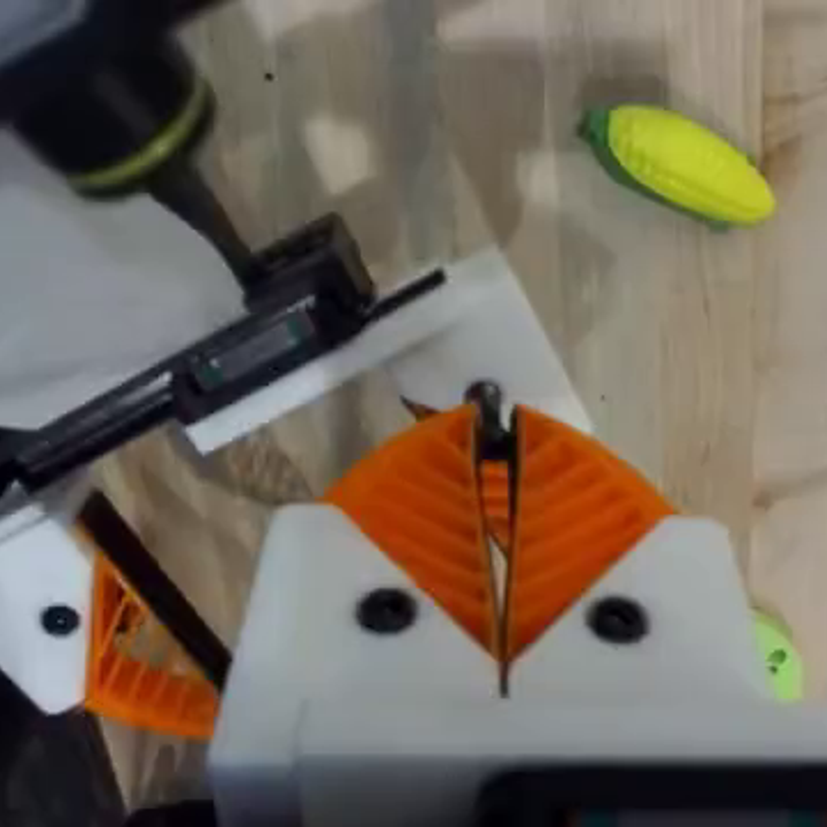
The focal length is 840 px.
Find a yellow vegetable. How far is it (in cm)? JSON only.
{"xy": [658, 150], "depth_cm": 34.0}
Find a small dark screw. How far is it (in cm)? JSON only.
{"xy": [387, 607], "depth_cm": 12.5}
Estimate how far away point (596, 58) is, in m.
0.354
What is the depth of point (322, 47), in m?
0.345
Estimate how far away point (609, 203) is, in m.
0.376
